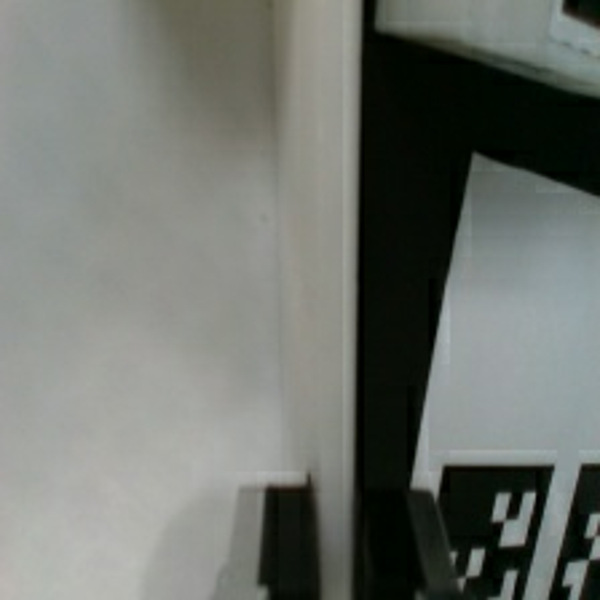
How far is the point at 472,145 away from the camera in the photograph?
0.109 m

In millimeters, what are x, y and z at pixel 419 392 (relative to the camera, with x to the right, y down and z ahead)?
(32, 15, 118)

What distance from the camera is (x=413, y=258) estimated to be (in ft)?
0.359

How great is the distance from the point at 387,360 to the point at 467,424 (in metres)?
0.033

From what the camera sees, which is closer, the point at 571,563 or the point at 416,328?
the point at 416,328

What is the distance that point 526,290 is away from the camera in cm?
12.5

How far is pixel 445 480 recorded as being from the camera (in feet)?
0.420

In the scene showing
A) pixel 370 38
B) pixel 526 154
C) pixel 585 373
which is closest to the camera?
pixel 370 38

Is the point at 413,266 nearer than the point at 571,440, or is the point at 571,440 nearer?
the point at 413,266

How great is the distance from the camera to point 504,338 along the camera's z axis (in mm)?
126

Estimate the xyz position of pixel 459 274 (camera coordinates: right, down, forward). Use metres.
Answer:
(0.042, -0.003, 0.116)

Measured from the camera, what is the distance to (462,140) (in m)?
0.108

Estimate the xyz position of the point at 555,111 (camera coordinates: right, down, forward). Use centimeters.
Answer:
(6.9, -2.8, 11.7)

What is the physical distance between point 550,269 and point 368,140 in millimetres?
67

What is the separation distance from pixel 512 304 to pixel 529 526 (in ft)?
0.165

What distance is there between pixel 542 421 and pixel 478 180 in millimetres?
58

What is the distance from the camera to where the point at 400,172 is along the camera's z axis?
0.338ft

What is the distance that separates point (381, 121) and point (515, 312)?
58 mm

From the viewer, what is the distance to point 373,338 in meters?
0.110

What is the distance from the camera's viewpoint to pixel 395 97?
9.9cm

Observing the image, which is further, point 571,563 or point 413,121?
point 571,563

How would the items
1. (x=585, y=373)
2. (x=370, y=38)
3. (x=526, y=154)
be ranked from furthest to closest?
(x=585, y=373) > (x=526, y=154) > (x=370, y=38)

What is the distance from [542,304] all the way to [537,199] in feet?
0.065
